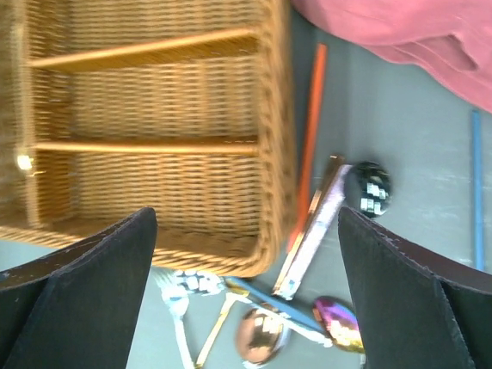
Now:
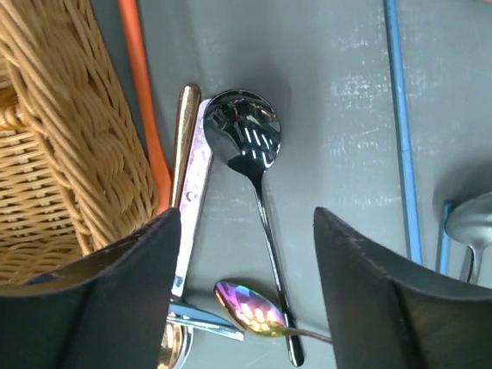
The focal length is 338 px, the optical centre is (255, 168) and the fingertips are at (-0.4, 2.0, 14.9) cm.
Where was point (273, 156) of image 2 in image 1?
[386, 207]
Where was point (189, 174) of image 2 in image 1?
[323, 209]
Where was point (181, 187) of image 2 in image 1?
[314, 218]
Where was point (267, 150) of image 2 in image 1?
[382, 201]
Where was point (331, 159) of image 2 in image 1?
[421, 220]
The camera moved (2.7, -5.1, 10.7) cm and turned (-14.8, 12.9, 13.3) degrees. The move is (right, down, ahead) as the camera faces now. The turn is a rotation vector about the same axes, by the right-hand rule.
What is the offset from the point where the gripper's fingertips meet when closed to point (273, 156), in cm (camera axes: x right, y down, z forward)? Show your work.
In image 1: (386, 207)
Lens distortion: small
Without the rotation = (386, 207) rotated by (14.8, -12.9, -13.3) degrees = (301, 99)
Shift in y = 99 - 156 = -57 px
Pixels from centre = 99 - 168 = -69 px
Depth = (focal length × move down - pixels from centre × move ahead) / shift = (338 × (-5.1) - (-69) × 10.7) / (-57) = (-1723.8 - (-738.3)) / (-57) = -985.5 / (-57) = 17.3 cm
Right of the camera = (x - centre x) × depth / focal length = (273 - 255) × 17.3 / 338 = 0.9 cm
Down from the camera = (y - centre y) × depth / focal length = (156 - 168) × 17.3 / 338 = -0.6 cm
From the fingertips = (right, down, depth) - fingertips = (0.9, -0.6, 17.3) - (-0.4, 2.0, 14.9) = (1.3, -2.6, 2.4) cm
Is that point where the fingertips would close? no
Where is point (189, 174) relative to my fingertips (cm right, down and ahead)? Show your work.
In image 1: (323, 209)
Lens distortion: small
Without the rotation = (323, 209) rotated by (14.8, -12.9, -13.3) degrees = (244, 114)
Shift in y = 114 - 174 = -60 px
Pixels from centre = 114 - 168 = -54 px
Depth = (focal length × move down - pixels from centre × move ahead) / shift = (338 × (-5.1) - (-54) × 10.7) / (-60) = (-1723.8 - (-577.8)) / (-60) = -1146 / (-60) = 19.1 cm
Right of the camera = (x - centre x) × depth / focal length = (189 - 255) × 19.1 / 338 = -3.7 cm
Down from the camera = (y - centre y) × depth / focal length = (174 - 168) × 19.1 / 338 = 0.3 cm
From the fingertips = (right, down, depth) - fingertips = (-3.7, 0.3, 19.1) - (-0.4, 2.0, 14.9) = (-3.3, -1.7, 4.2) cm
Is that point where the fingertips would close? no
